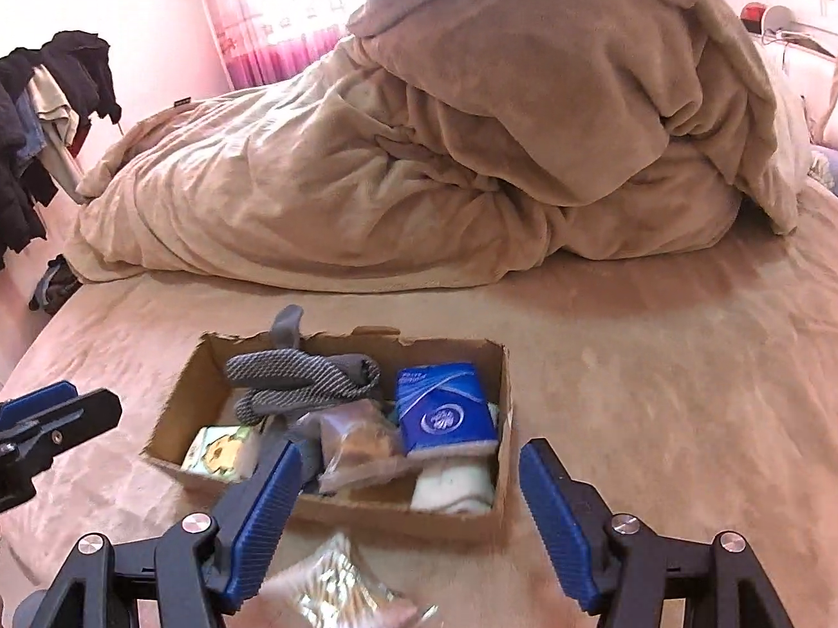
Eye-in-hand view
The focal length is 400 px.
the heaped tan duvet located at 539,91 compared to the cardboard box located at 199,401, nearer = heaped tan duvet
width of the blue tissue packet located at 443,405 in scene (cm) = 5.6
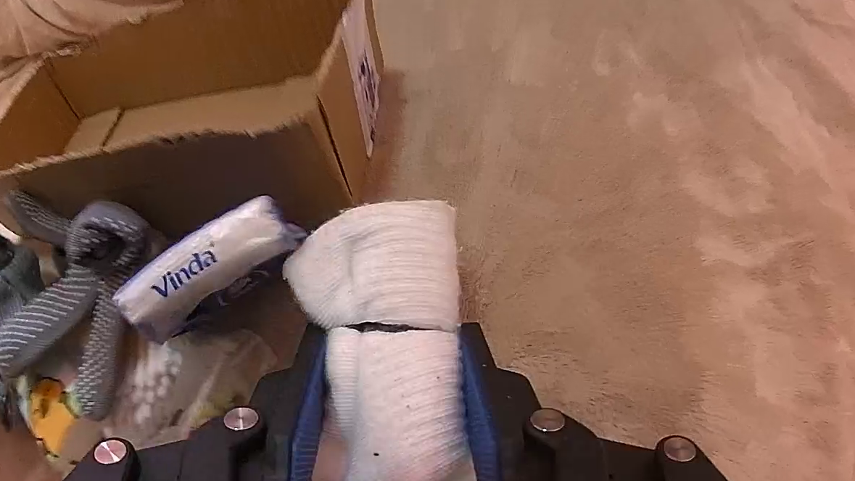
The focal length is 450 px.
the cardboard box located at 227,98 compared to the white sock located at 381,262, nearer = white sock
